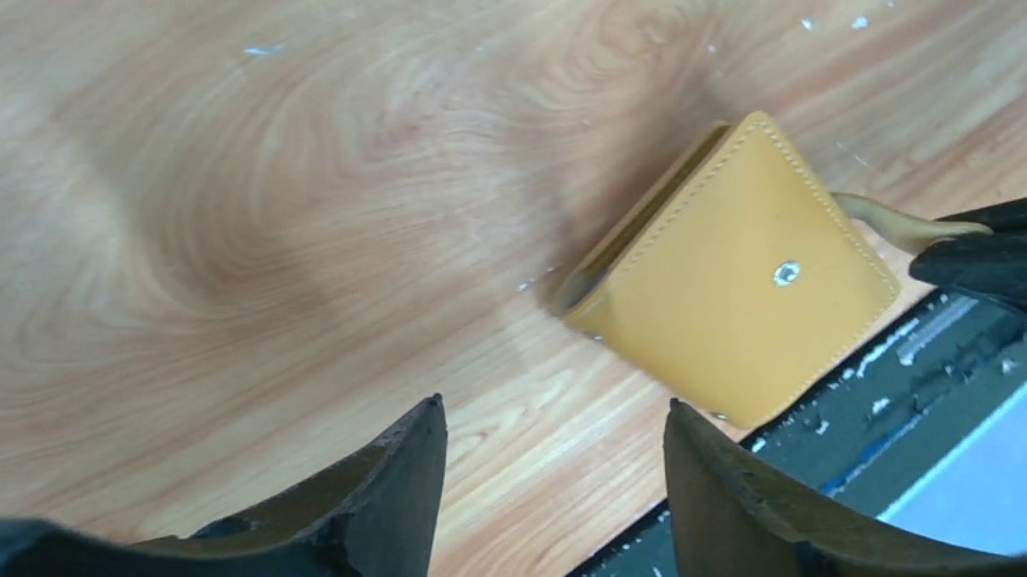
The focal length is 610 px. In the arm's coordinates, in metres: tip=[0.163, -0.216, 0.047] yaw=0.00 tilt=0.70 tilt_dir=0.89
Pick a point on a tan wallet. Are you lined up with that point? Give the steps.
Tan wallet: at (733, 288)
Spot straight below the gripper: (494, 357)
Offset right in the picture ≈ 0.069 m
Offset up in the picture ≈ 0.020 m
Picture right, in the arm's axes = (cos(yaw), sin(yaw)) = (cos(0.00), sin(0.00)) = (1.000, 0.000)
Picture up, in the arm's axes = (-sin(yaw), cos(yaw)) = (0.000, 1.000)
Move = offset right × picture right + offset up × picture up = 0.069 × (1.000, 0.000) + 0.020 × (0.000, 1.000) = (0.069, 0.020) m
Target = tip + move = (0.163, -0.216) + (0.069, 0.020) = (0.232, -0.196) m
Distance to move = √(0.069² + 0.020²) = 0.072 m
Lined up (within 0.02 m)? 0.072 ≥ 0.02, so no
